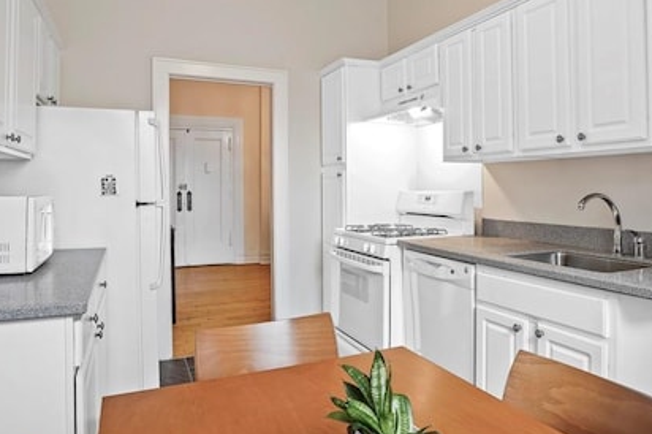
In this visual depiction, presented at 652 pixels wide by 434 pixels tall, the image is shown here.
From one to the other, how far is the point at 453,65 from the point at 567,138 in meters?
0.97

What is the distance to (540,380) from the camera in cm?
121

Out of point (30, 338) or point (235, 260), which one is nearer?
point (30, 338)

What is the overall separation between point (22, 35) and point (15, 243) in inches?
37.7

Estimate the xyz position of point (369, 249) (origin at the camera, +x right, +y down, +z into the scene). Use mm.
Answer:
(279, 199, 3193)

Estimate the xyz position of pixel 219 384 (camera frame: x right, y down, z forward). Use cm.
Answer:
(-26, 41, 128)

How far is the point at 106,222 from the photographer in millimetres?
2747

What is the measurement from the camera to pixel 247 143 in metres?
7.74

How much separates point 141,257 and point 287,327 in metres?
1.55

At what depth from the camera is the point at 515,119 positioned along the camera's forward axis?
2.58 meters

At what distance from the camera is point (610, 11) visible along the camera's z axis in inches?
80.2

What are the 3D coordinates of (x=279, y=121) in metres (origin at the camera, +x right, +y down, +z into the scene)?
(-0.37, -0.78, 4.03)

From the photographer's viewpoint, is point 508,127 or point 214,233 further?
point 214,233

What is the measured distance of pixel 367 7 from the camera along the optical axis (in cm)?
434

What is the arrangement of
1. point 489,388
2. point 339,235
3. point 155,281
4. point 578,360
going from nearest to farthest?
point 578,360
point 489,388
point 155,281
point 339,235

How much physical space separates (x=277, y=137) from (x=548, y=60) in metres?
2.23

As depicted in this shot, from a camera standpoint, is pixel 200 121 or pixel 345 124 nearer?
pixel 345 124

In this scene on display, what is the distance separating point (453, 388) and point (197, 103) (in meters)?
6.88

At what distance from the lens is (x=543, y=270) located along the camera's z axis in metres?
2.04

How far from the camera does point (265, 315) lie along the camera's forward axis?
4.74 meters

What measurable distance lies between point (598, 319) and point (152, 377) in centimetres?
239

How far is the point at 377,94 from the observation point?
3.85 meters

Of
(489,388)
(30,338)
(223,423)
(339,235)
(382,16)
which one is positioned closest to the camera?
(223,423)
